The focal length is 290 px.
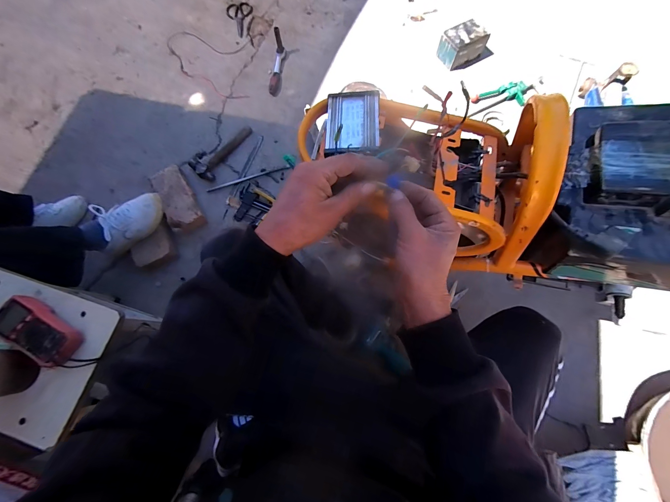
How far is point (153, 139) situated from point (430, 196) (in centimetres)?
113.4

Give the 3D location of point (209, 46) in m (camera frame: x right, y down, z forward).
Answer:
(-0.519, -0.849, 1.217)

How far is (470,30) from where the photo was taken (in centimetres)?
105.9

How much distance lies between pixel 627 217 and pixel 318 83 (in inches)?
43.25

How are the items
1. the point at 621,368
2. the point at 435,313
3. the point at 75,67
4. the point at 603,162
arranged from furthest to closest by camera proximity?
the point at 75,67 > the point at 621,368 > the point at 603,162 > the point at 435,313

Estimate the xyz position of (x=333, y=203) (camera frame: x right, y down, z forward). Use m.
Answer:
(-0.001, -0.048, 0.301)

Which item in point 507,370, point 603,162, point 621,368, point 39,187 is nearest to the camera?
point 603,162

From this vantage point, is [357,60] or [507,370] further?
[357,60]

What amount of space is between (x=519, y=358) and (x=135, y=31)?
5.884 feet

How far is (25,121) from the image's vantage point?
1.09 meters

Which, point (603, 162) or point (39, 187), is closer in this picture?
point (603, 162)

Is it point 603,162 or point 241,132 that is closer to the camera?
point 603,162

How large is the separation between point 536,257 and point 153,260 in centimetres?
98.7

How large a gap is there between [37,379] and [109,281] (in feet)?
1.50

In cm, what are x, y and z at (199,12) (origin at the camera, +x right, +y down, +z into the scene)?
(-59.5, -104.7, 128.3)

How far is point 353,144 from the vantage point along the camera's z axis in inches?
14.56

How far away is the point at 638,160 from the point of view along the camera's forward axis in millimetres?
319

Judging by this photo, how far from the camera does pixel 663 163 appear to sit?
311 millimetres

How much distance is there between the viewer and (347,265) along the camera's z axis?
2.877ft

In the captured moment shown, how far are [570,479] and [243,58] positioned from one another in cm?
163.7

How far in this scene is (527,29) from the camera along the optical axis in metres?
1.19

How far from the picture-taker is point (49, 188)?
1014 millimetres

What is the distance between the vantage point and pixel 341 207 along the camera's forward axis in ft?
1.01
